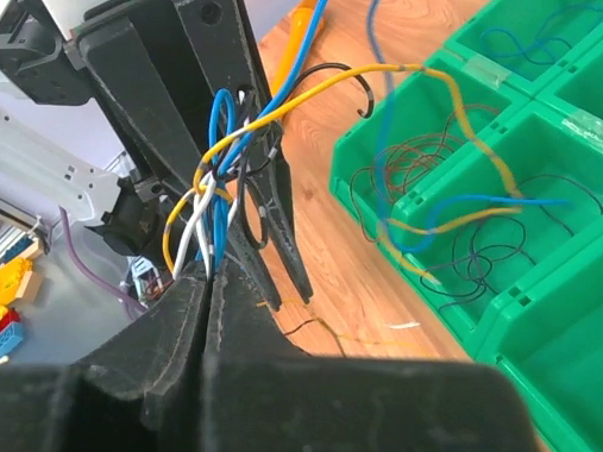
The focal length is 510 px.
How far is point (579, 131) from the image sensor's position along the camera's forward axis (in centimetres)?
41.4

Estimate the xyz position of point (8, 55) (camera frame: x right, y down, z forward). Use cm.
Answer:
(-18.0, -10.6, 28.9)

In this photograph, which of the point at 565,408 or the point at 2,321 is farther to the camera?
the point at 2,321

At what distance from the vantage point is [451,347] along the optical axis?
47.2 centimetres

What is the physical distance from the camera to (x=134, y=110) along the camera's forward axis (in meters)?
0.18

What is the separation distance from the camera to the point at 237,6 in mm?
193

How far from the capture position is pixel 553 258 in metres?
0.39

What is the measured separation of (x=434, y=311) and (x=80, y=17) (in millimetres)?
372

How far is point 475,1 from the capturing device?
0.64 meters

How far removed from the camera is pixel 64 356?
74.0cm

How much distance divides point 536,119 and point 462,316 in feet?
0.57

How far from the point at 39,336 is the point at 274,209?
0.76m

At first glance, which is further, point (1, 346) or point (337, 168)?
point (1, 346)

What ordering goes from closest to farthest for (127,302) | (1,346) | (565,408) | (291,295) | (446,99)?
1. (565,408)
2. (446,99)
3. (291,295)
4. (127,302)
5. (1,346)

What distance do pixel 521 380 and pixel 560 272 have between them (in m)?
0.08

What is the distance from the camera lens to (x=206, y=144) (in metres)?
0.21

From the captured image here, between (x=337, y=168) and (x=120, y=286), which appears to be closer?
(x=337, y=168)

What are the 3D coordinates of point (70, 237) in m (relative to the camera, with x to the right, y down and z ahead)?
(-0.420, 0.021, 0.881)

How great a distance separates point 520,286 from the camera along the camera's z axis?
1.269 ft

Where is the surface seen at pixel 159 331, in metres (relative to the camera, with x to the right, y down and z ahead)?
(-0.025, 0.019, 0.088)

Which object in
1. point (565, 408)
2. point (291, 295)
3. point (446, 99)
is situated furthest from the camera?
point (291, 295)

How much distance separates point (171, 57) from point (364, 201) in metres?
0.41

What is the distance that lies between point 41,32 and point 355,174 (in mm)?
361
